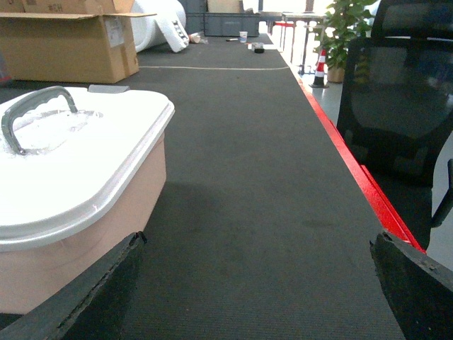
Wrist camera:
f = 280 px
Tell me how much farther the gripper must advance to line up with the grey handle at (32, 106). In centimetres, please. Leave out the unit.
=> 24.2
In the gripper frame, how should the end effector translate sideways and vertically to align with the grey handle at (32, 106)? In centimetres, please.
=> 24.3 left / 2.3 down
